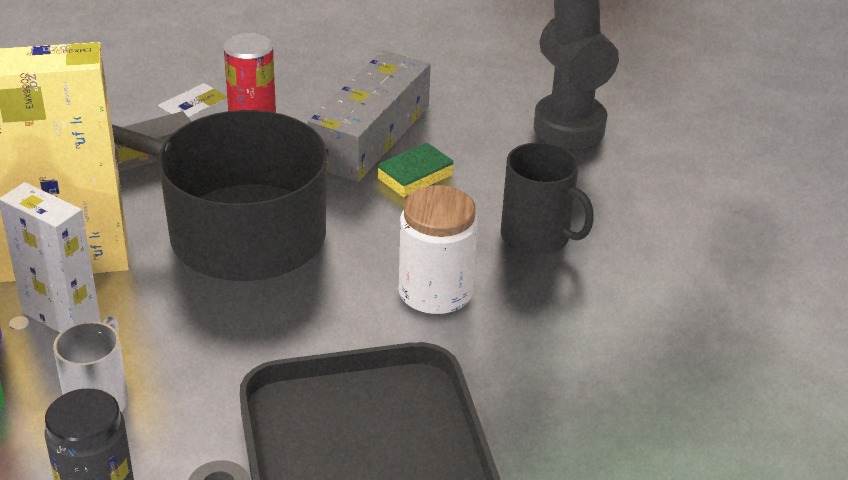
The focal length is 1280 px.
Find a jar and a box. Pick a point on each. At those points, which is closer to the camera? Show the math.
Jar: at (87, 437), depth ≈ 115.6 cm
Box: at (372, 113), depth ≈ 169.2 cm
Comparison: 115.6 < 169.2
Closer: jar
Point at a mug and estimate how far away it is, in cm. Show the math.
Pixel: (541, 204)
Edges: (544, 254), (554, 144)
Size in the image = √((554 − 544)² + (254 − 144)²) = 110 px
Actual size ≈ 13.6 cm
Depth = focal length × actual size / size in the image = 1280 × 13.6 / 110 = 158.3 cm
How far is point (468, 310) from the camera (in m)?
1.50
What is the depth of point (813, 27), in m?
2.07
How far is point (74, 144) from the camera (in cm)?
141.5
